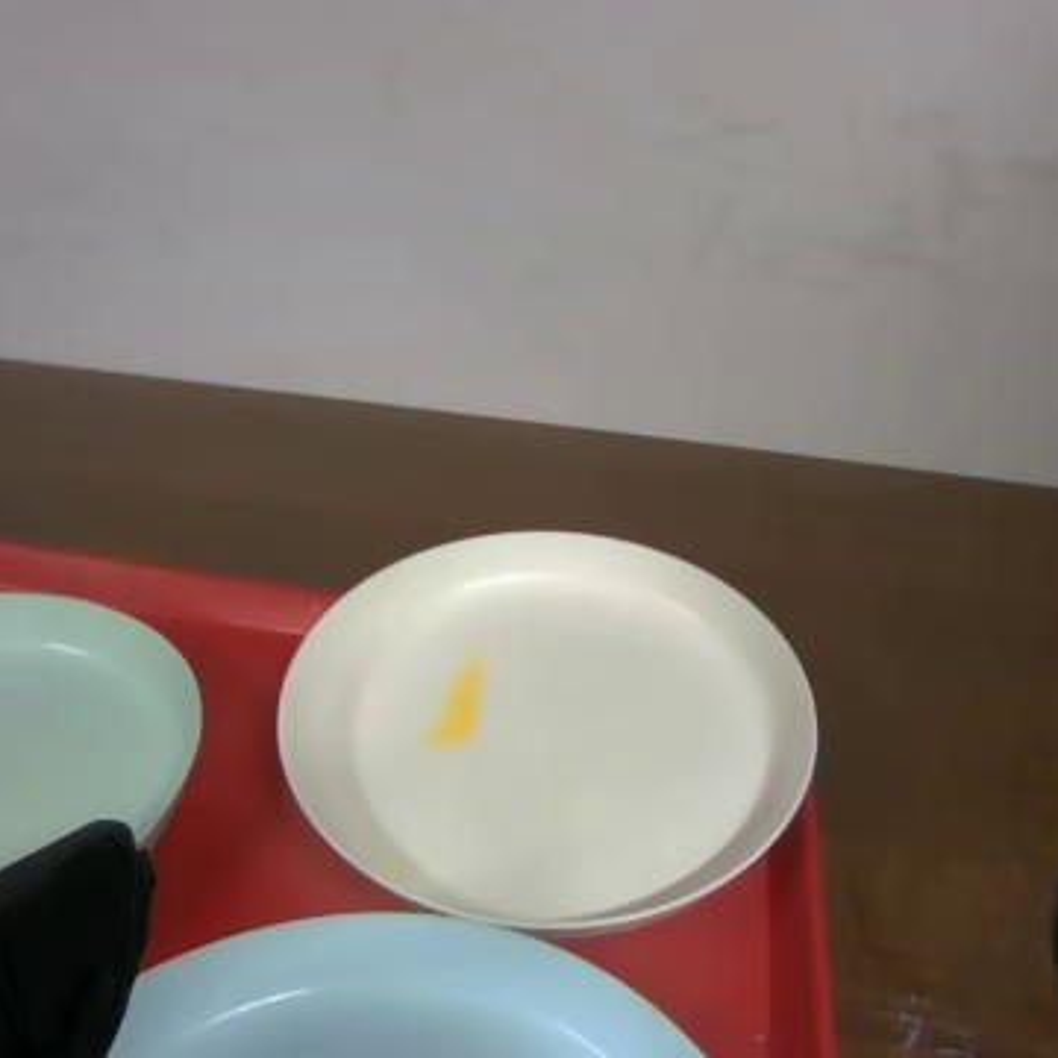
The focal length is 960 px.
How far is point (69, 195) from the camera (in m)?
0.59
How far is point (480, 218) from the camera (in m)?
0.57
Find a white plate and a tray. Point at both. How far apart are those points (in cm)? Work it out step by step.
White plate: at (556, 824), depth: about 31.9 cm
Tray: at (727, 959), depth: about 28.3 cm
Difference in the image plane: about 6.0 cm
Depth difference = 31.9 - 28.3 = 3.6 cm
Straight-line distance = sqrt(difference in the image plane^2 + depth difference^2) = sqrt(6.0^2 + 3.6^2) = 7.0 cm
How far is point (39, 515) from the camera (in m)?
0.47
